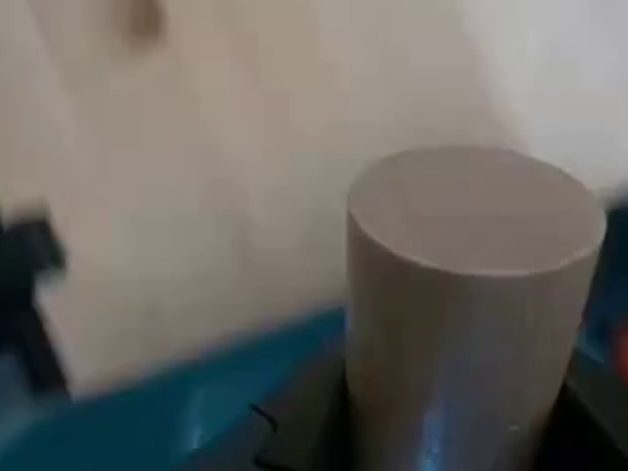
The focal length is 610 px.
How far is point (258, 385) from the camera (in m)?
0.219
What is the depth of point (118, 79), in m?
0.225
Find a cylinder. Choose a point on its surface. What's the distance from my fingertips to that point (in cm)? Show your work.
Where the fingertips would meet: pixel (443, 354), depth ≈ 10.9 cm
Cylinder: pixel (473, 221), depth ≈ 6.9 cm
Forward = object depth − fingertip depth = 6.9 − 10.9 = -4.0 cm
Right of the fingertips ≈ 0.0 cm
Down from the fingertips ≈ -2.2 cm
Distance = √(forward² + right² + down²) = √((-4.0)² + 0.0² + (-2.2)²) = 4.6 cm
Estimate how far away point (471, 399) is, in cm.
7.0
